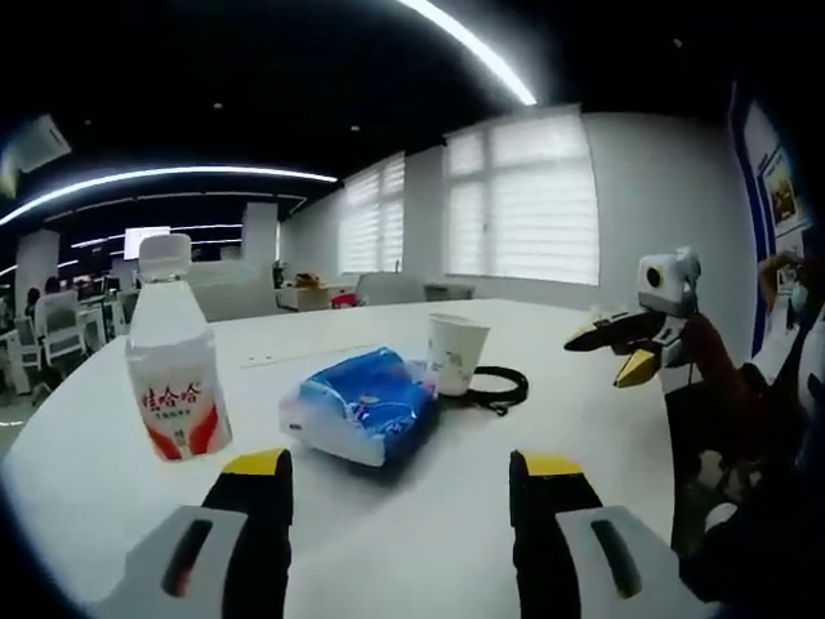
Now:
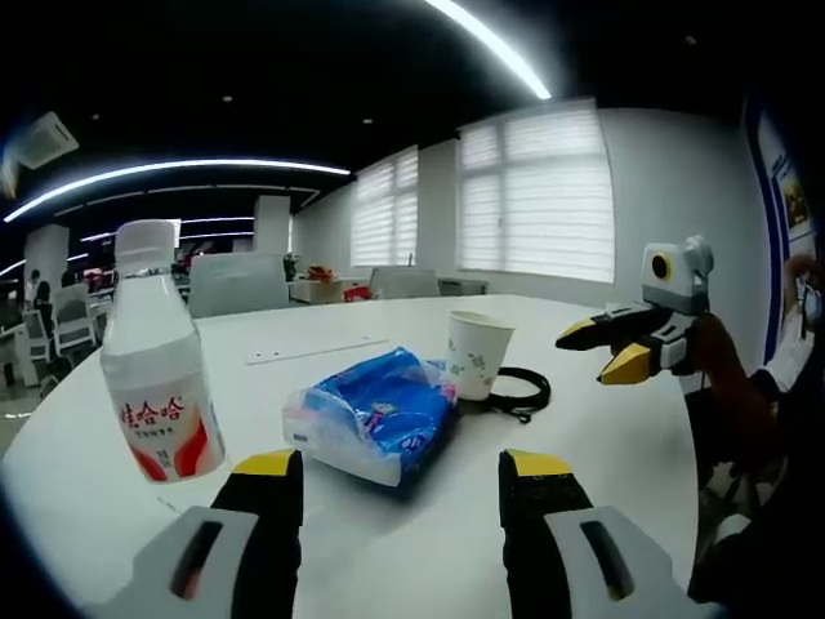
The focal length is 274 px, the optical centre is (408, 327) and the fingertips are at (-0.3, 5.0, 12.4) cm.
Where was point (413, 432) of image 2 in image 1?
[395, 419]
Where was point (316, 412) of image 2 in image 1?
[310, 402]
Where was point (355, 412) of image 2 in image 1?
[345, 401]
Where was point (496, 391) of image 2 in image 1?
[475, 387]
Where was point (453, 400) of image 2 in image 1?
[433, 394]
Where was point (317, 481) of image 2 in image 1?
[309, 466]
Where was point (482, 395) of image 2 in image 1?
[461, 390]
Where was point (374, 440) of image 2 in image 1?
[361, 425]
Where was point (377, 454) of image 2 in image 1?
[363, 438]
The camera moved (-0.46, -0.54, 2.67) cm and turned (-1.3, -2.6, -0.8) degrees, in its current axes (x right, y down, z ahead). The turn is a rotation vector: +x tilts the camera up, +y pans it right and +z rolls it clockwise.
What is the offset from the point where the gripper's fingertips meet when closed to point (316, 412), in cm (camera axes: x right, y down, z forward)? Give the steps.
In image 1: (310, 402)
Lens distortion: small
Corrected for the turn = (310, 402) rotated by (1.3, 2.6, 0.8) degrees = (323, 393)
Parallax in y = 393 − 412 = -19 px
Pixels from centre = 393 − 327 = 66 px
Depth = (focal length × move down − pixels from centre × move ahead) / parallax = (274 × (-0.54) − 66 × 2.67) / (-19) = (-147.96 − 176.22) / (-19) = -324.18 / (-19) = 17.1 cm
Right of the camera ≈ -6.2 cm
Down from the camera ≈ 5.7 cm
From the fingertips = (right, down, depth) − fingertips = (-6.2, 5.7, 17.1) − (-0.3, 5.0, 12.4) = (-5.9, 0.7, 4.7) cm
Would the fingertips close on that exact spot? no
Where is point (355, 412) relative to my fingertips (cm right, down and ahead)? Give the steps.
In image 1: (345, 401)
Lens distortion: small
Corrected for the turn = (345, 401) rotated by (1.3, 2.6, 0.8) degrees = (357, 393)
Parallax in y = 393 − 412 = -19 px
Pixels from centre = 393 − 327 = 66 px
Depth = (focal length × move down − pixels from centre × move ahead) / parallax = (274 × (-0.54) − 66 × 2.67) / (-19) = (-147.96 − 176.22) / (-19) = -324.18 / (-19) = 17.1 cm
Right of the camera ≈ -3.5 cm
Down from the camera ≈ 5.6 cm
From the fingertips = (right, down, depth) − fingertips = (-3.5, 5.6, 17.1) − (-0.3, 5.0, 12.4) = (-3.2, 0.6, 4.7) cm
Would the fingertips close on that exact spot? no
